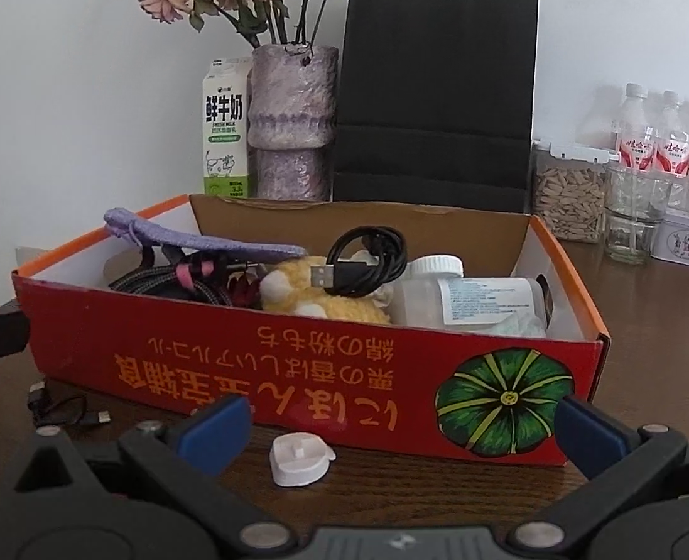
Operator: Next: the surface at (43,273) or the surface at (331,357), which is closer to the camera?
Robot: surface at (331,357)
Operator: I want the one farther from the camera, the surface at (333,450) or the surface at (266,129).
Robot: surface at (266,129)
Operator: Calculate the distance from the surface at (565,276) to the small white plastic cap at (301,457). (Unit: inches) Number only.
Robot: 6.7
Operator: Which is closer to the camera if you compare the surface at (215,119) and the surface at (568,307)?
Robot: surface at (568,307)
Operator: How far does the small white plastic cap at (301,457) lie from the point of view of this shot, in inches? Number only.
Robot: 7.7
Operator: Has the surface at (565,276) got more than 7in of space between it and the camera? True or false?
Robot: True
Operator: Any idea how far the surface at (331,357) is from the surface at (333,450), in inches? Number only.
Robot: 2.1
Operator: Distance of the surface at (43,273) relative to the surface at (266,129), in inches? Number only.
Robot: 16.5
